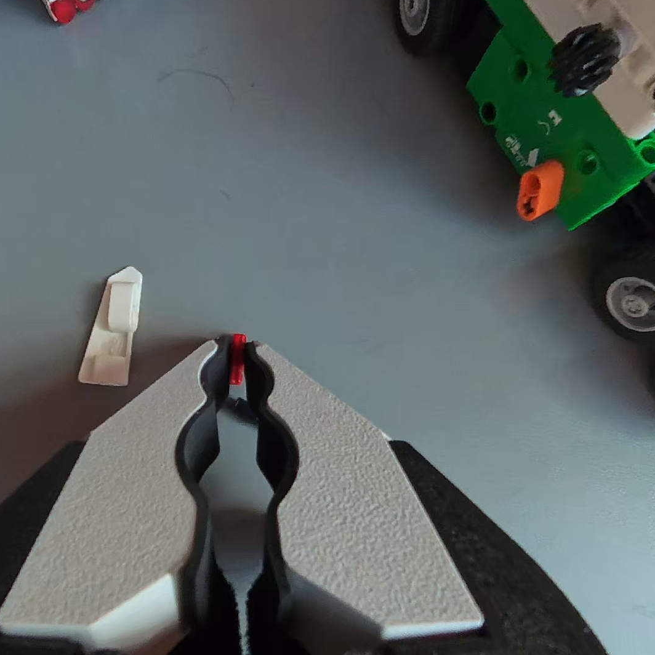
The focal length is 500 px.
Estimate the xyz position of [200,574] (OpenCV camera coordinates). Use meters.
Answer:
(-0.019, 0.038, 0.068)

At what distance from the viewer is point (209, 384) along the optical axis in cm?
11.3

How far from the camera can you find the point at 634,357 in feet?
0.582

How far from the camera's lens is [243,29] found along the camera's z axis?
186mm

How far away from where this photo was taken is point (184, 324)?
0.152 meters

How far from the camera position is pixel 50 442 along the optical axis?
13.2cm

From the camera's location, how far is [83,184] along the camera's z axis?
15.8 centimetres

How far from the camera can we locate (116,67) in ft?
0.567

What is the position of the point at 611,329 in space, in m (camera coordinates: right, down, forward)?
(0.087, 0.003, 0.179)

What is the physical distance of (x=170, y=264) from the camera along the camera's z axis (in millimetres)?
156

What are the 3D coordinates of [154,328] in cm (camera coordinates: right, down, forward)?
(-5.5, 0.1, 14.9)

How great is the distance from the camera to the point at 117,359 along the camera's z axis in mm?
139
